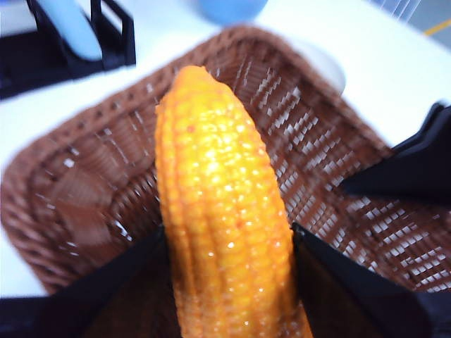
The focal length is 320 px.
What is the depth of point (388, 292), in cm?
7.9
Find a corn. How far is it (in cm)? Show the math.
Location: (229, 234)
Opposite edges: (162, 216), (279, 195)
Apparent size = √((279 - 162)² + (216 - 195)²) = 119 px
Physical size ≈ 4.4 cm
Depth = focal length · physical size / apparent size = 320 · 4.4 / 119 = 11.8 cm
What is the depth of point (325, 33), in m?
0.671
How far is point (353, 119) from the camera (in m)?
0.260
